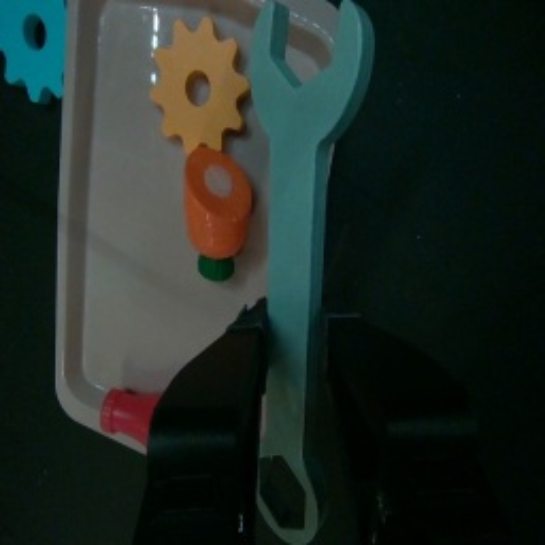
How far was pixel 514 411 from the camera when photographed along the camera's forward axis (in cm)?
20.3

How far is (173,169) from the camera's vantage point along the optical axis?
189 millimetres

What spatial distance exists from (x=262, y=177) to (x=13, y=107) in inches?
5.83

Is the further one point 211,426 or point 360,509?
point 360,509

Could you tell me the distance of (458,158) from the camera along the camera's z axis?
0.181 m

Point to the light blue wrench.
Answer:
(296, 237)

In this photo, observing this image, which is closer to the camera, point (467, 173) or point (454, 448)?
point (454, 448)

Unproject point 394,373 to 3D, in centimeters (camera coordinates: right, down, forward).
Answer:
(3.0, 1.9, 8.2)

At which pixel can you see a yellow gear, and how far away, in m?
[209, 92], 0.180 m

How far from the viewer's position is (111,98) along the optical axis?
18.4 cm

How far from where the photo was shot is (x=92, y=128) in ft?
0.615

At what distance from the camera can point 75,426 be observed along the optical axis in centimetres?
23.0

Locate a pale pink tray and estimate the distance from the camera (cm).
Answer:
(96, 258), 20.3 cm

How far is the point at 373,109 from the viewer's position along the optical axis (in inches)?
7.08

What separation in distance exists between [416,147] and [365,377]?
132mm

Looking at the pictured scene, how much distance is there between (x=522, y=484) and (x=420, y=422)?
20.2cm

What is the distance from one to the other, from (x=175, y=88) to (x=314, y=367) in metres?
0.132

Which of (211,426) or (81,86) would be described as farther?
(81,86)

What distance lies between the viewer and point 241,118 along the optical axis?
0.176 metres

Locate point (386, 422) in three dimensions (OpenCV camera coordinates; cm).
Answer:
(2.4, 2.5, 7.2)
